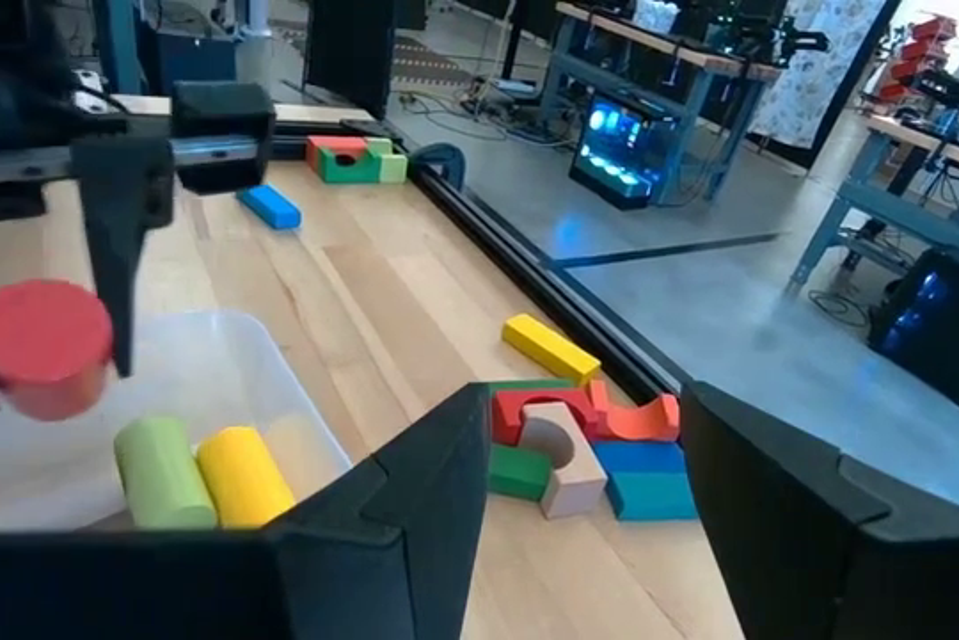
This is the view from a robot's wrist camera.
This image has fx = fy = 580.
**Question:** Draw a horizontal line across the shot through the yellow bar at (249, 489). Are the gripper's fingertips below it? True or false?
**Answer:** false

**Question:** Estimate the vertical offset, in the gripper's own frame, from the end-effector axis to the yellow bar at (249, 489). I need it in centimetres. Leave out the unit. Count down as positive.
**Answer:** 10.4

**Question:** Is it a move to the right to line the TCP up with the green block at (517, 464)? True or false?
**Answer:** false

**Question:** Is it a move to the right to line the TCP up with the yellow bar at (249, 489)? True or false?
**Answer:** false

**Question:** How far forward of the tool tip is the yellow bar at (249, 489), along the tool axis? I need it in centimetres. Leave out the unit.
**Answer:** 11.7

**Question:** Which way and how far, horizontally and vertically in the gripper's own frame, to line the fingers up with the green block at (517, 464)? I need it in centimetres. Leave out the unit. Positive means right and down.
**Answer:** (-1.5, 13.7)

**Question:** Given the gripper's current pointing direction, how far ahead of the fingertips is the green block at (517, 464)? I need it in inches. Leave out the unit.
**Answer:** 7.3

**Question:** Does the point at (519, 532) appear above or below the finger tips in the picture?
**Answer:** below

